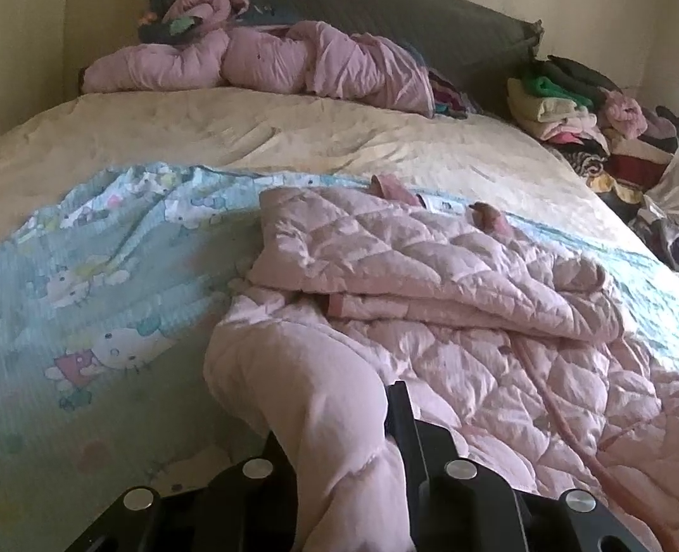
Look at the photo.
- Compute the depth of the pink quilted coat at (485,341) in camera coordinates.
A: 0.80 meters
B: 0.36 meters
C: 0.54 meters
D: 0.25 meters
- B
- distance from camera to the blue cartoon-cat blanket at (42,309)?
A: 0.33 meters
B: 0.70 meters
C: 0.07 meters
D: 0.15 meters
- A
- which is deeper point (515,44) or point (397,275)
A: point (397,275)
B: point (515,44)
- B
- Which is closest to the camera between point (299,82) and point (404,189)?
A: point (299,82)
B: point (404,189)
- B
